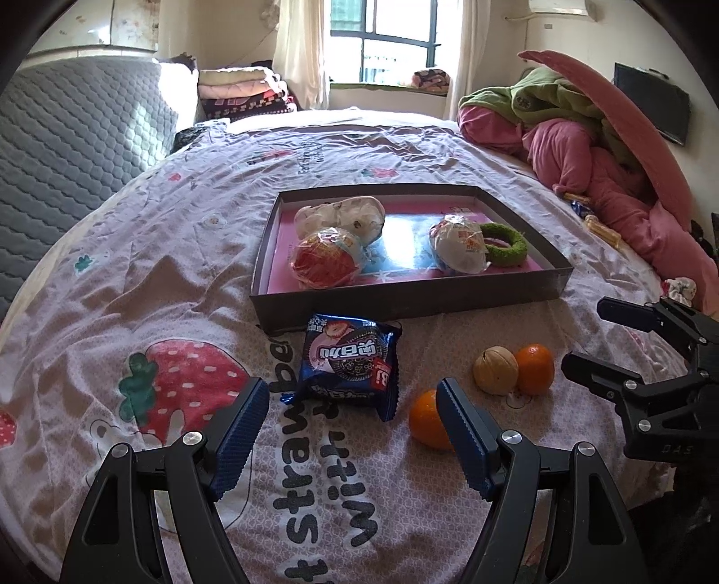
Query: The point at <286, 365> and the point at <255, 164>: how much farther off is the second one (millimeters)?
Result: about 335 mm
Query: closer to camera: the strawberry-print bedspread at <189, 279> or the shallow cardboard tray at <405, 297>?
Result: the shallow cardboard tray
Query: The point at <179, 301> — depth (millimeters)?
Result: about 240 mm
